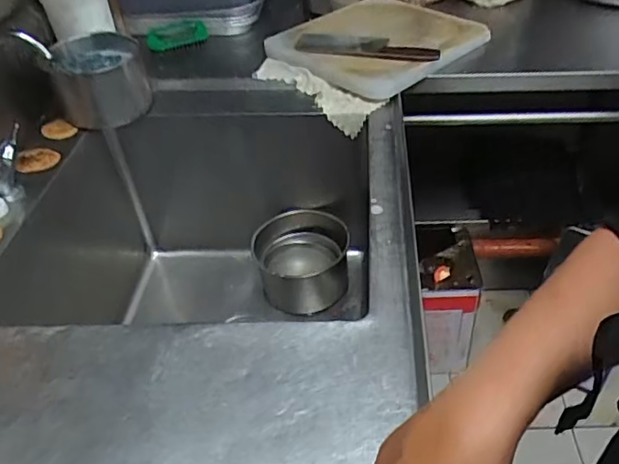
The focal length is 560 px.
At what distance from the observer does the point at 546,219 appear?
167.3cm

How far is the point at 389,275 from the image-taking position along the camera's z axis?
73.5cm

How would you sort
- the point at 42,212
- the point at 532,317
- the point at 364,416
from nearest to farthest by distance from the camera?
the point at 532,317, the point at 364,416, the point at 42,212

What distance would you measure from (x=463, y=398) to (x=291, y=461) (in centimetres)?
27.6

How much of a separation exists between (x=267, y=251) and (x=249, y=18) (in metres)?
0.530

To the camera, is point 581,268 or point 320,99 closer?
point 581,268

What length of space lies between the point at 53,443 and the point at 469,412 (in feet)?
1.485

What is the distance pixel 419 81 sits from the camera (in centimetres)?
107.8

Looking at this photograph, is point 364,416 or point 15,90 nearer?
point 364,416

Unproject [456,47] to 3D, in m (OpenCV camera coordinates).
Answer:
(0.308, -0.386, 1.148)

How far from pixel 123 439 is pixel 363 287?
0.802m

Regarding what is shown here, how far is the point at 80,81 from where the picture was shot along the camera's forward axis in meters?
0.976

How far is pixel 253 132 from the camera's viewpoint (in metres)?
1.095

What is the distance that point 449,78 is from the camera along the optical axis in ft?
3.621

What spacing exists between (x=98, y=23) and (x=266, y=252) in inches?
21.13

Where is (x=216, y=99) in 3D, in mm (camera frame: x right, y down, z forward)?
(-185, -269, 1163)

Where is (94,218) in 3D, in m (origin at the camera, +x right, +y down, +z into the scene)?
(-0.442, -0.028, 1.215)

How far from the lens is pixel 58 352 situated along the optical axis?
674mm

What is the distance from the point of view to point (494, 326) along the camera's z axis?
171.7 centimetres

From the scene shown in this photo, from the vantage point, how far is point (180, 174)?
1176 mm

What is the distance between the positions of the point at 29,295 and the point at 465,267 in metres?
1.001

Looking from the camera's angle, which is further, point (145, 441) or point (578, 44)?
point (578, 44)

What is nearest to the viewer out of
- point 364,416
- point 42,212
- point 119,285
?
point 364,416
